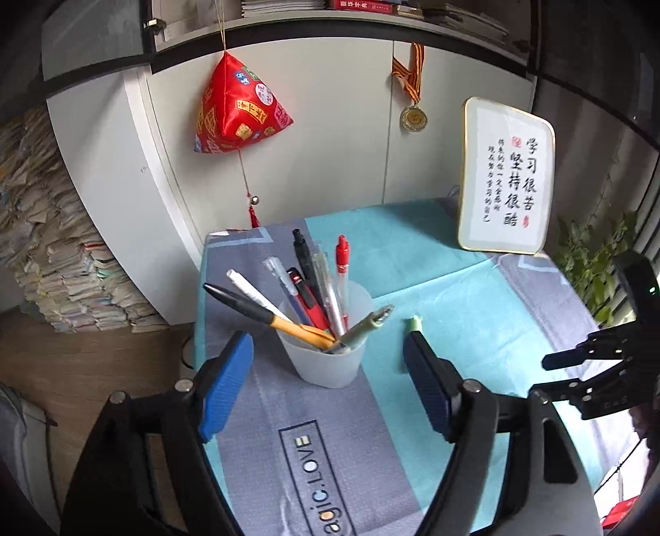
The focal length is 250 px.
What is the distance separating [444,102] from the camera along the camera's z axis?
0.494 metres

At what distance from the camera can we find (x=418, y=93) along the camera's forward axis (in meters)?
0.462

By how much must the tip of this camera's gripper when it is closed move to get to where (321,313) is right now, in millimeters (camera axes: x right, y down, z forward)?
(-9, 3, 86)

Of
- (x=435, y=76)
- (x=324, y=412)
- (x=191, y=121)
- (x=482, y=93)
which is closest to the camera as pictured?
(x=324, y=412)

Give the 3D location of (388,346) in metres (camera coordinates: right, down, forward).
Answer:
(0.063, 0.085, 0.267)

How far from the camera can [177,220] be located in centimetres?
53.6

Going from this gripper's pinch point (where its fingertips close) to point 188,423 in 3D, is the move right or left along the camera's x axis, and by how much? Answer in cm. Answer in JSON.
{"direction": "left", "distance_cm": 4.1}

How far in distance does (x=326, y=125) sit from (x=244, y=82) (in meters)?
0.222

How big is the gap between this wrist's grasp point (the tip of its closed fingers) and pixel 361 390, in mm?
140

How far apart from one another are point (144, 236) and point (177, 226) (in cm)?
9.8

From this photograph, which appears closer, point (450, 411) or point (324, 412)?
point (450, 411)

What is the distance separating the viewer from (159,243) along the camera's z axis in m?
0.533

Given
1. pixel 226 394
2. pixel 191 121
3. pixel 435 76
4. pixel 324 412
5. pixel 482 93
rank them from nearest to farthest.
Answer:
pixel 226 394 < pixel 324 412 < pixel 191 121 < pixel 435 76 < pixel 482 93

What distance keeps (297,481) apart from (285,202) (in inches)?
23.14

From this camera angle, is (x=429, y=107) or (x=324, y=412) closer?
(x=324, y=412)

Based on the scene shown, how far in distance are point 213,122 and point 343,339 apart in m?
0.363

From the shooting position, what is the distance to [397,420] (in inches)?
8.29

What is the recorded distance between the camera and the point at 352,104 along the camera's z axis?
0.472 metres

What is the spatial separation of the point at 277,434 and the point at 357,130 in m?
0.590

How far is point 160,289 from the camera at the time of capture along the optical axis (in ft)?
2.117

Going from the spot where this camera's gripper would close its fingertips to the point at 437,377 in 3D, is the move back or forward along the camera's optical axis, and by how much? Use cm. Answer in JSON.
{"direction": "back", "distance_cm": 5.1}

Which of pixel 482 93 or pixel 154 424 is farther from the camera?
pixel 482 93

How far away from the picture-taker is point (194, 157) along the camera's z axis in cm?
46.8

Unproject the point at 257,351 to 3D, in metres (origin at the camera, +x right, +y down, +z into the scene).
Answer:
(-0.082, 0.091, 0.263)

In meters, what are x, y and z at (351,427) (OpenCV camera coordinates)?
(0.019, 0.152, 0.208)

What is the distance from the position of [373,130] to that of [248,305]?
537mm

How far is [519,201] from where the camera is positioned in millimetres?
320
